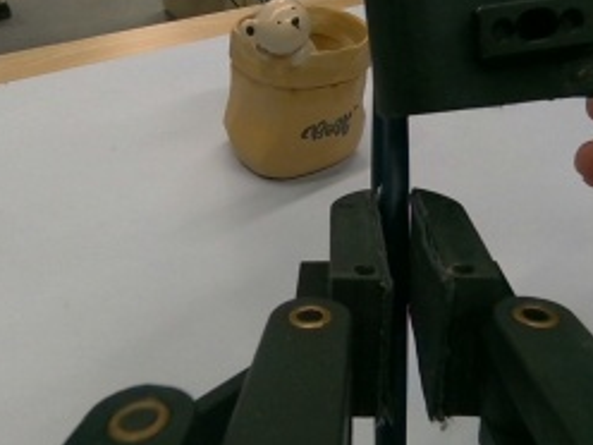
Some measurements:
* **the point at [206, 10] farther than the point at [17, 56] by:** 50.4 inches.
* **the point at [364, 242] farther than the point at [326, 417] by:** 1.1 inches.
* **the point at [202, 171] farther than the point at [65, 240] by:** 1.7 inches.
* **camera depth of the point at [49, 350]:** 8.7 inches.
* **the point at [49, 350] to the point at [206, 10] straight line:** 67.0 inches.
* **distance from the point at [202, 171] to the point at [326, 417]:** 10.6 inches.
